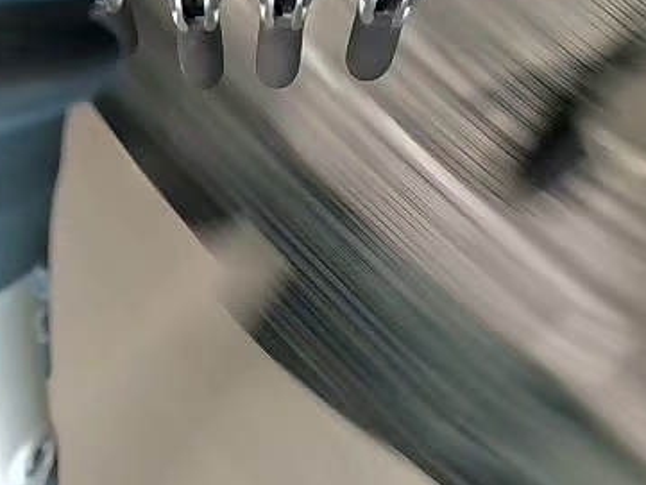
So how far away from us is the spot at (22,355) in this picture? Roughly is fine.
About 11 centimeters from the camera.
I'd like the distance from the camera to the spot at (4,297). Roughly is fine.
I'd say 9 centimeters.
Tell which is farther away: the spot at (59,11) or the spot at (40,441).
The spot at (40,441), I'd say.
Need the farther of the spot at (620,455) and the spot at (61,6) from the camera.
The spot at (620,455), I'd say.
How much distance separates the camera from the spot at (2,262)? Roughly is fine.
About 8 centimeters from the camera.
